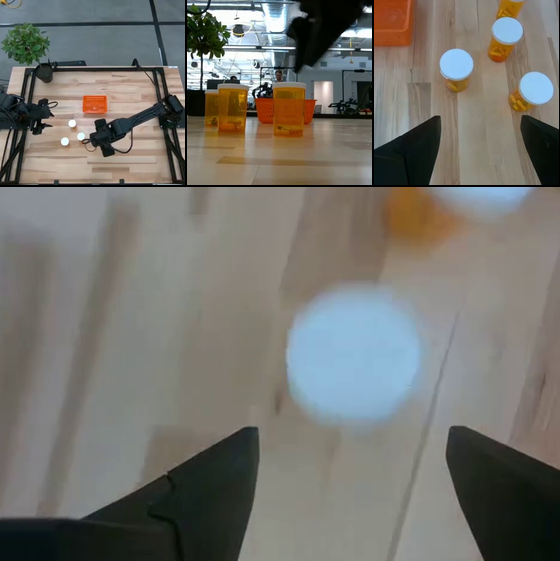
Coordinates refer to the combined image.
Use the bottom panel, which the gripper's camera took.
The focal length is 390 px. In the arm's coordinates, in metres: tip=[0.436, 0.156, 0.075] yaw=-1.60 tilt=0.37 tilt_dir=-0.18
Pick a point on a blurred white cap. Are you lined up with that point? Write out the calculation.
Blurred white cap: at (354, 353)
Going straight down, the gripper lands at: (347, 431)
Error right in the image ≈ 0.002 m
Error up in the image ≈ 0.025 m
Image right, in the arm's axes = (cos(yaw), sin(yaw)) = (cos(-1.60), sin(-1.60)) = (-0.029, -1.000)
Image up, in the arm's axes = (-sin(yaw), cos(yaw)) = (1.000, -0.029)
Move = error right × image right + error up × image up = 0.002 × (-0.029, -1.000) + 0.025 × (1.000, -0.029) = (0.025, -0.003) m
Goal = tip + move = (0.436, 0.156) + (0.025, -0.003) = (0.461, 0.153) m
Distance to move = √(0.025² + (-0.003)²) = 0.025 m
Lined up (within 0.02 m)? 0.025 ≥ 0.02, so no
